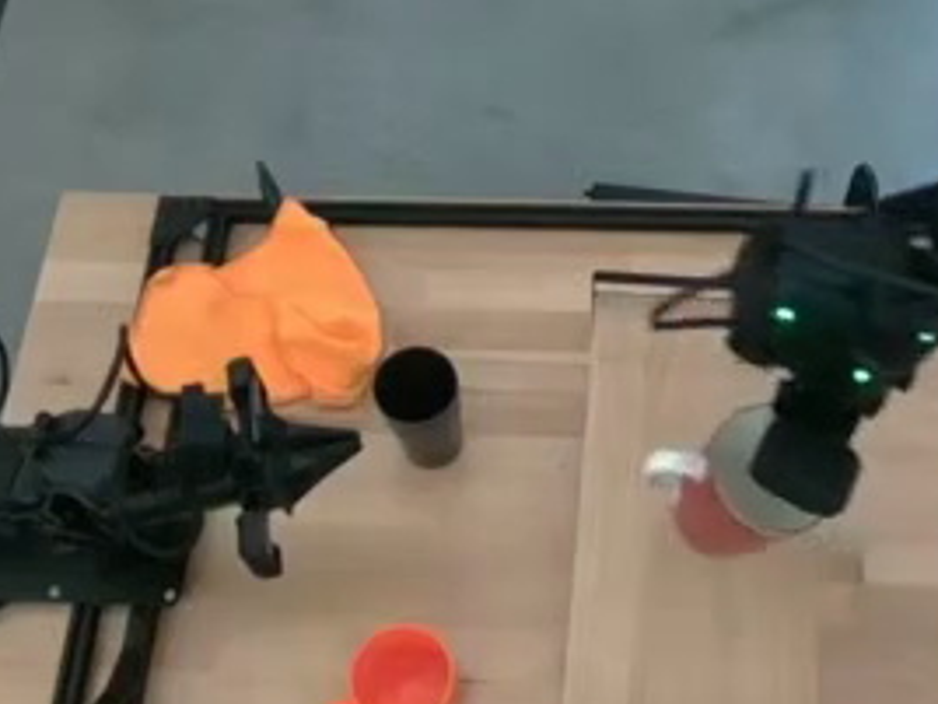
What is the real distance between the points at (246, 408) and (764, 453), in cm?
44.2
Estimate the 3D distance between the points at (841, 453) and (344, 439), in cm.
40.8
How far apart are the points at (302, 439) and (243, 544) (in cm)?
10.7
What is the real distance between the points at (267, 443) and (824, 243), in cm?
50.0
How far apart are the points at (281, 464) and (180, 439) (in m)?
0.084
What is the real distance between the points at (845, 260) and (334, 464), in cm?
46.7
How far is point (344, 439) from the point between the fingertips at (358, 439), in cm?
1.1
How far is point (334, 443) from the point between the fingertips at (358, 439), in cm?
2.0
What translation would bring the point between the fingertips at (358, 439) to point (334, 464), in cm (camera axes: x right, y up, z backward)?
-1.8, -1.9, 0.6
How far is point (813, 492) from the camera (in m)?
0.682
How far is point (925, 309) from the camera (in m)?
0.584
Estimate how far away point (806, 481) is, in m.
0.681
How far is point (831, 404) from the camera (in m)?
0.715
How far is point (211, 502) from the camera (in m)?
0.869
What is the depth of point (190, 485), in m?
0.848
